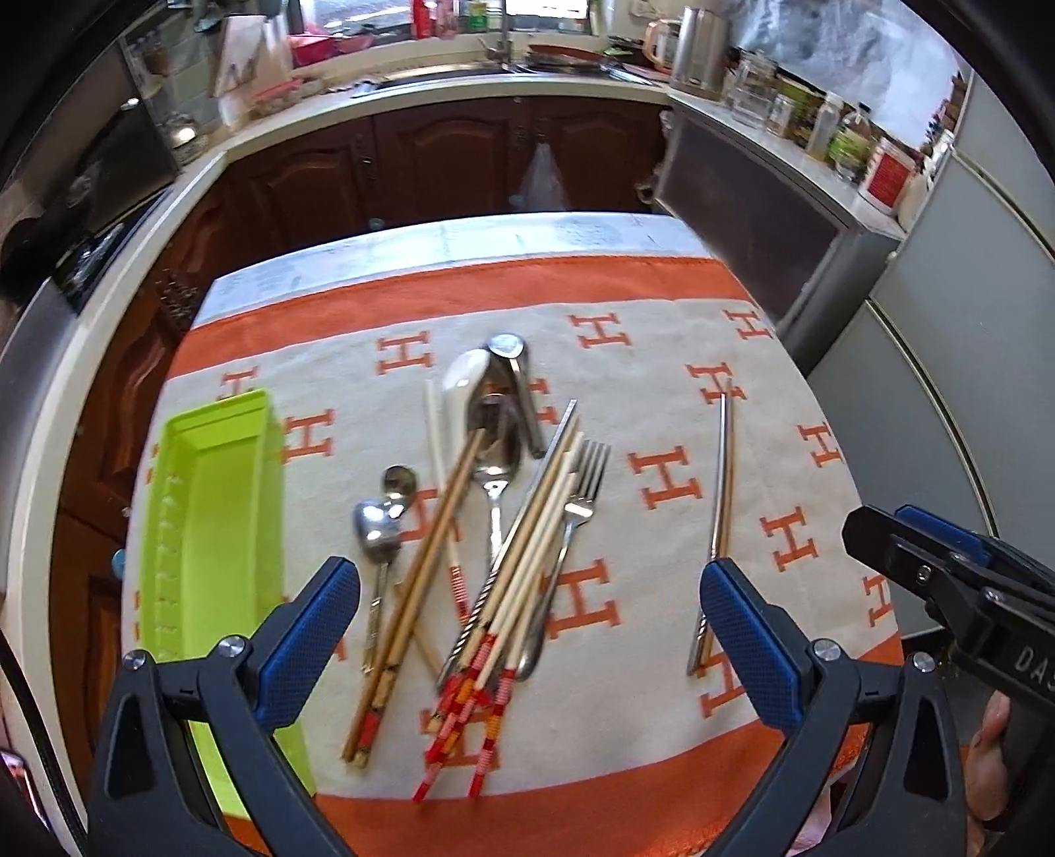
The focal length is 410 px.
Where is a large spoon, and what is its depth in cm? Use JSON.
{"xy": [496, 465], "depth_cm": 27.3}
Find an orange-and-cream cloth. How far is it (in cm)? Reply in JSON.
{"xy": [620, 757], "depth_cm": 19.0}
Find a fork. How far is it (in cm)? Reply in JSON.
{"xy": [595, 453], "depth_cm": 29.2}
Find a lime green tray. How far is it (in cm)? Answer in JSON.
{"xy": [210, 581], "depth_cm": 22.6}
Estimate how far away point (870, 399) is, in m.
0.49
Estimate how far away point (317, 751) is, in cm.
18.0
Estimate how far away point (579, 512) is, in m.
0.27
